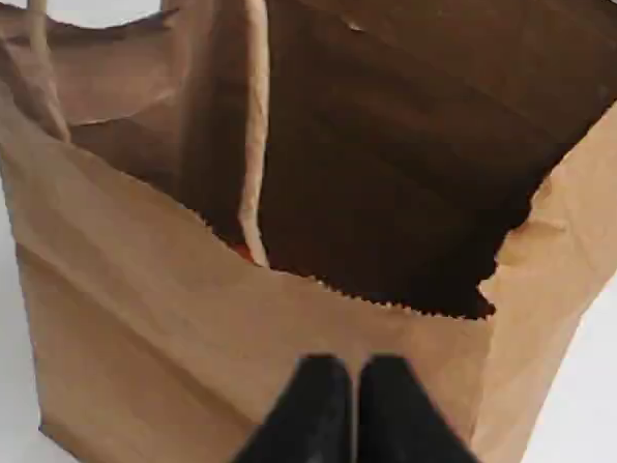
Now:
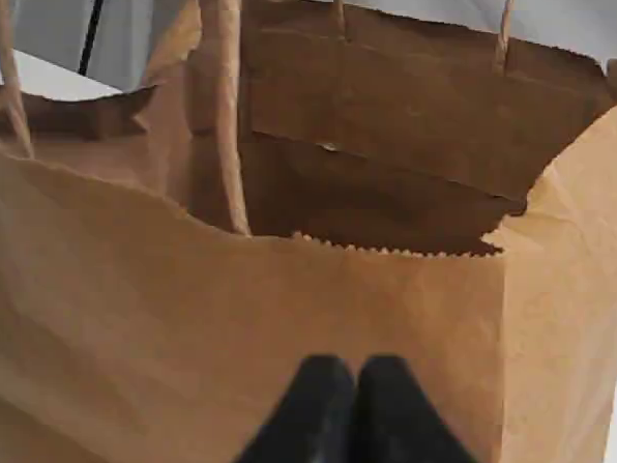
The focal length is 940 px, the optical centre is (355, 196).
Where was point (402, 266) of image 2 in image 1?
[402, 319]
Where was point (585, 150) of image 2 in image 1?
[597, 144]
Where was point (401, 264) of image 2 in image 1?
[401, 317]
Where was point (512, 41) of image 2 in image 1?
out of view
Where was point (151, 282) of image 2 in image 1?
[177, 262]
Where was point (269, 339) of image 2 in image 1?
[281, 333]
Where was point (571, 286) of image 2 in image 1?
[559, 290]
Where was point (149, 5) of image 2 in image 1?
out of view
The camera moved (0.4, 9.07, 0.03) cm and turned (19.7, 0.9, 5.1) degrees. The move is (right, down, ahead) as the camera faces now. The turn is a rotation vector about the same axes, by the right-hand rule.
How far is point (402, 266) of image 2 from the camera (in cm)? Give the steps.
Same point in image 1: (402, 319)
Lens distortion: small
Without the rotation = (402, 319) rotated by (-19.7, -0.9, -5.1) degrees = (419, 673)
Shift in y = 673 − 266 = 407 px
Pixels from centre = 673 − 196 = 477 px
Depth = (focal length × move down − pixels from centre × move ahead) ÷ shift = (940 × 9.07 − 477 × 0.03) ÷ 407 = (8525.8 − 14.31) ÷ 407 = 8511.49 ÷ 407 = 20.9 cm
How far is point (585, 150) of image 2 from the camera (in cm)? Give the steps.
Same point in image 1: (597, 144)
Lens distortion: small
Without the rotation = (597, 144) rotated by (-19.7, -0.9, -5.1) degrees = (599, 452)
Shift in y = 452 − 150 = 302 px
Pixels from centre = 452 − 196 = 256 px
Depth = (focal length × move down − pixels from centre × move ahead) ÷ shift = (940 × 9.07 − 256 × 0.03) ÷ 302 = (8525.8 − 7.68) ÷ 302 = 8518.12 ÷ 302 = 28.2 cm
